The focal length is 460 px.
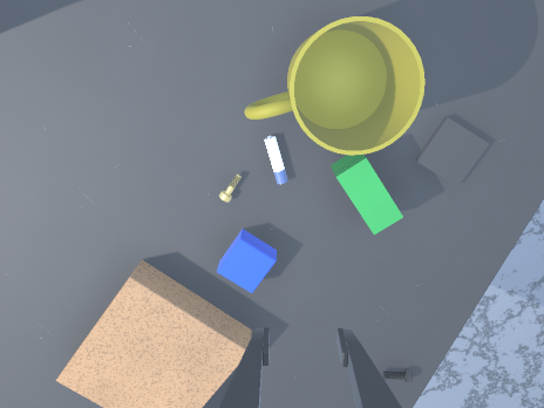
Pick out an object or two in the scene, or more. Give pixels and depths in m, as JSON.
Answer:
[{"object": "mug", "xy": [351, 86], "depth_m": 0.400}, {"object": "box", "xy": [156, 352], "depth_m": 0.446}, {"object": "battery", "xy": [276, 160], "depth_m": 0.415}, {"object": "tile", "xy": [451, 151], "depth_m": 0.413}, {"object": "block", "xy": [366, 191], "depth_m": 0.389}, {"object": "bolt", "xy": [228, 192], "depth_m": 0.427}]

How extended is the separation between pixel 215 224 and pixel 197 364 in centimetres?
13.8

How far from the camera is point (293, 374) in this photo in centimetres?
49.9

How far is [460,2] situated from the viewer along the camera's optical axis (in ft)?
1.253

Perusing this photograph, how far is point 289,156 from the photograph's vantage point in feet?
1.393

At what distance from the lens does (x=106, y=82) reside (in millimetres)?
407

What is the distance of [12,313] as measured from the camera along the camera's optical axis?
1.576 ft

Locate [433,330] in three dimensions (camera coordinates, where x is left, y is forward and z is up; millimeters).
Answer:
(-170, 479, -133)

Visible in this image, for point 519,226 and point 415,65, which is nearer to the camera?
point 415,65

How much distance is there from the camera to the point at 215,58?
39.9cm

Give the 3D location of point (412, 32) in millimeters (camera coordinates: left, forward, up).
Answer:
(-120, 390, 147)

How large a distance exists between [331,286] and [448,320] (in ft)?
0.426

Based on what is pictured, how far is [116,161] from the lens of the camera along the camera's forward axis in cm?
42.8

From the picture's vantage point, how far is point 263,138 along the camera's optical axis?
0.420 m

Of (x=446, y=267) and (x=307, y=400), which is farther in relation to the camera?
(x=307, y=400)

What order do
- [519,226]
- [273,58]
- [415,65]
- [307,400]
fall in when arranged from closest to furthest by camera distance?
[415,65] < [273,58] < [519,226] < [307,400]

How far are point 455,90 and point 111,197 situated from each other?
332 mm

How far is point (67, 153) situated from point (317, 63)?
0.797 feet
